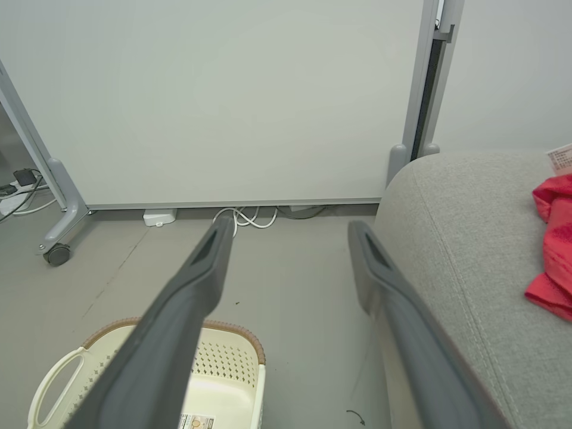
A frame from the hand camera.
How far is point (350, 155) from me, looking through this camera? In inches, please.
29.4 inches
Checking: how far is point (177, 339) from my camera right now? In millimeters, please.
65 millimeters
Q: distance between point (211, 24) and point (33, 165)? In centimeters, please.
131.3 centimeters
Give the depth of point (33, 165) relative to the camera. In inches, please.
53.8 inches
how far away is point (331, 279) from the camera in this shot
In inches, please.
27.6 inches
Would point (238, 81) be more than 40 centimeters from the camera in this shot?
Yes
